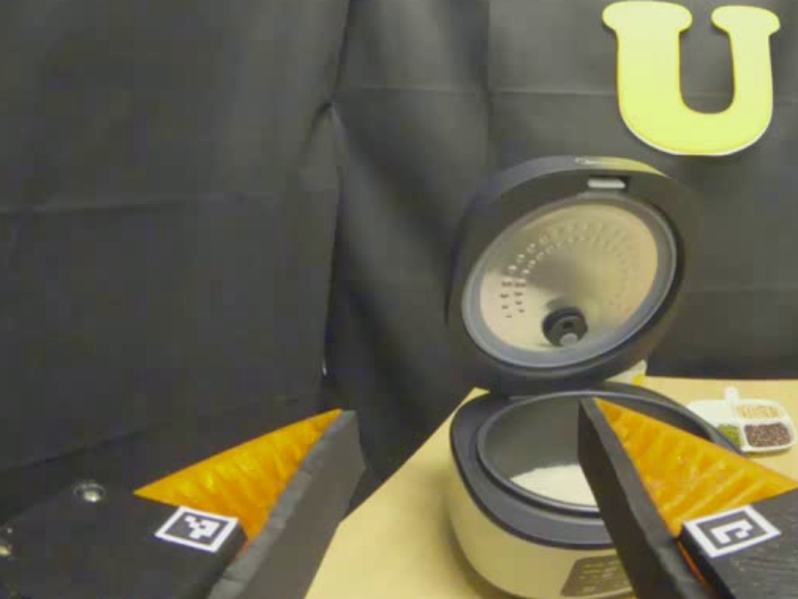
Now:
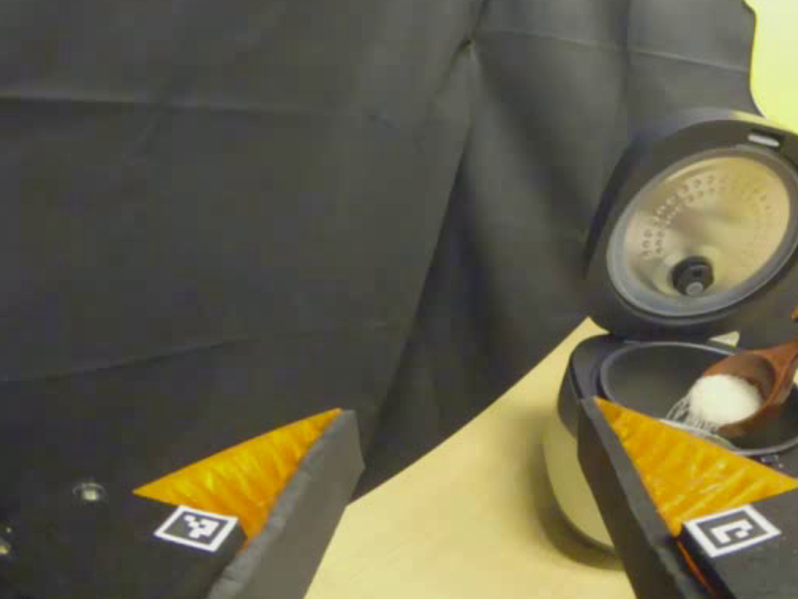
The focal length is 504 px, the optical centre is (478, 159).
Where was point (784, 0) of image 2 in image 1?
[645, 15]
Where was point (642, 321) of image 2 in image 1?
[521, 377]
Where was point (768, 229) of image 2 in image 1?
[637, 268]
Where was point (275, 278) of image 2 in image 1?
[172, 366]
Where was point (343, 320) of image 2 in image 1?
[251, 398]
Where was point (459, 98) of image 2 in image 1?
[325, 161]
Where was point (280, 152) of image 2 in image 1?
[149, 241]
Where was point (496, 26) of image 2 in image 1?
[355, 83]
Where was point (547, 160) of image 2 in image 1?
[424, 212]
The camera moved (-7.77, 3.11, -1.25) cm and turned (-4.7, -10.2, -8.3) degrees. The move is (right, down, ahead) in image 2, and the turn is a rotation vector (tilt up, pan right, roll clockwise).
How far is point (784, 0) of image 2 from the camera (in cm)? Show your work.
Same point in image 1: (645, 15)
Lens distortion: too large to triangulate
Estimated depth ≈ 81.9 cm
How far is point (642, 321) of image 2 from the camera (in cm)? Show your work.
Same point in image 1: (521, 377)
Lens distortion: too large to triangulate
Estimated depth ≈ 47.8 cm
